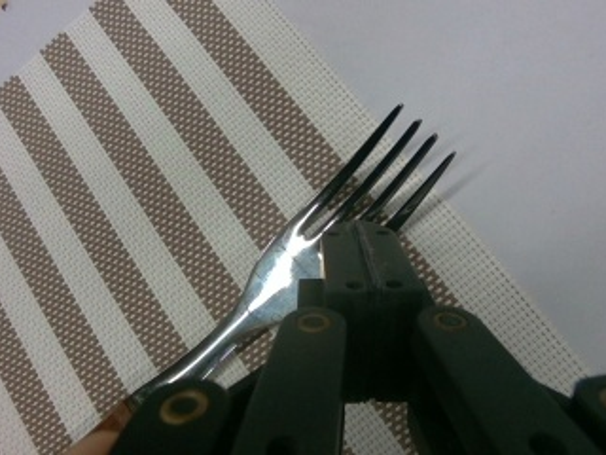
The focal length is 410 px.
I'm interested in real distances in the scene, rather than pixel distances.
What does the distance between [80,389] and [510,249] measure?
129 millimetres

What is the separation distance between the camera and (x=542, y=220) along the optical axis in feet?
0.337

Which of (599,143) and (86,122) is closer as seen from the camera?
(599,143)

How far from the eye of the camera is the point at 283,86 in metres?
0.124

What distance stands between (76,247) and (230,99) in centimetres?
6.7

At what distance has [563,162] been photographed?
0.104 metres

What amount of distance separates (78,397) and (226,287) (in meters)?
0.056

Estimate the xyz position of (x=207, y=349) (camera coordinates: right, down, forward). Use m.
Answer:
(-0.027, 0.034, 0.116)

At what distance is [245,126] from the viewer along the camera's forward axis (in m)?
0.125

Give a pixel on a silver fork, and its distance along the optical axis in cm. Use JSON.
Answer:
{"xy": [290, 254], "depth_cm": 11.5}

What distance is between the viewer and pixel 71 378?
126 mm

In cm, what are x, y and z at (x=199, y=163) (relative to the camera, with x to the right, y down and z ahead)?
(-3.1, -1.9, 12.6)

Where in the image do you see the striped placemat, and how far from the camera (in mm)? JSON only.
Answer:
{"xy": [110, 190], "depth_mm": 132}

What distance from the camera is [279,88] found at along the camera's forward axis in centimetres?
12.4

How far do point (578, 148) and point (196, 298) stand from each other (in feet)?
0.367

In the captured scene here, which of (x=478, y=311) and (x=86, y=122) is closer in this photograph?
(x=478, y=311)

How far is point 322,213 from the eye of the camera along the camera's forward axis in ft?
0.378

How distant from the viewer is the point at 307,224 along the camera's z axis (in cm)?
11.6
